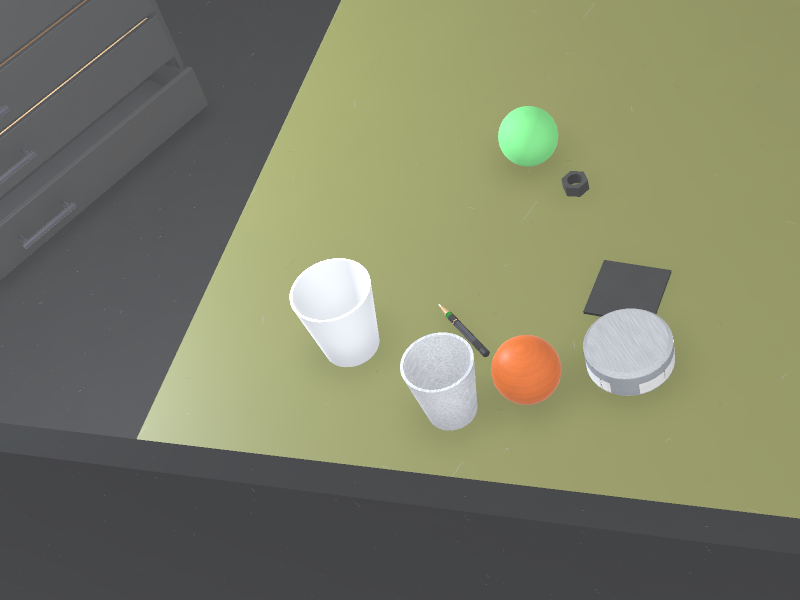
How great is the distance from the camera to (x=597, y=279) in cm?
135.0

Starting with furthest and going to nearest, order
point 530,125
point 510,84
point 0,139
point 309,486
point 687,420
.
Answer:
point 0,139, point 510,84, point 530,125, point 687,420, point 309,486

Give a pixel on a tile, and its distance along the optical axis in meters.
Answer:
(626, 288), 1.334 meters

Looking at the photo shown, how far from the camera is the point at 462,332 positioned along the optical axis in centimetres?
134.2

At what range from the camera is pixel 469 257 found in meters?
1.42

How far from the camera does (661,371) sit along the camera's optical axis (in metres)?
1.23

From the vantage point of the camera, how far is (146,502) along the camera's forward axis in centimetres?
79.8

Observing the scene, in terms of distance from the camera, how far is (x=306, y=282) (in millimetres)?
1335

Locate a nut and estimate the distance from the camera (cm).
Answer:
(573, 179), 144.7 cm

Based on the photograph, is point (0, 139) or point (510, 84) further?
point (0, 139)

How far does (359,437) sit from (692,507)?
0.65 metres

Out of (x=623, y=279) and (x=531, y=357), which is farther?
(x=623, y=279)

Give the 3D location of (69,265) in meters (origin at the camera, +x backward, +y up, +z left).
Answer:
(-2.501, 0.065, 0.626)

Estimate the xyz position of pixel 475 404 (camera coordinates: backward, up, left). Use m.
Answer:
(-1.268, -0.100, -0.073)

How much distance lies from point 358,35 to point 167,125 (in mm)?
1021

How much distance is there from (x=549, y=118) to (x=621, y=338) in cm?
30.9

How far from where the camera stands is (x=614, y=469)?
1204mm

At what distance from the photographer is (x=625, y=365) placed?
1.23m

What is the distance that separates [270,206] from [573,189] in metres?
0.36
